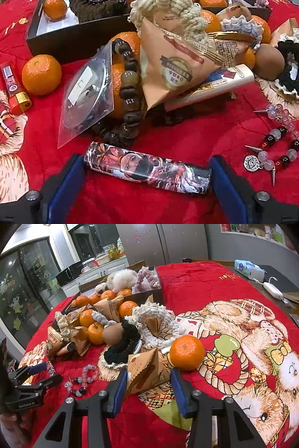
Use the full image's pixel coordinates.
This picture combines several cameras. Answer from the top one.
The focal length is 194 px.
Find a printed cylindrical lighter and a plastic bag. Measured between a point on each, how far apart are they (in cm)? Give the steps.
Printed cylindrical lighter: at (146, 169), depth ≈ 10.7 cm
Plastic bag: at (86, 93), depth ≈ 12.3 cm
Offset across the image ≈ 6.0 cm
Depth offset = 12.3 - 10.7 = 1.6 cm
Straight-line distance = √(offset across the image² + depth offset²) = √(6.0² + 1.6²) = 6.2 cm
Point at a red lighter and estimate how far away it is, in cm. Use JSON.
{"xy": [15, 88], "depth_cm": 14.6}
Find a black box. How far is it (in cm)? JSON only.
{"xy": [70, 39], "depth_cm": 16.0}
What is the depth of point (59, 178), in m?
0.082
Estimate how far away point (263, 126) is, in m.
0.136
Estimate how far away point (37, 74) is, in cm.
14.1
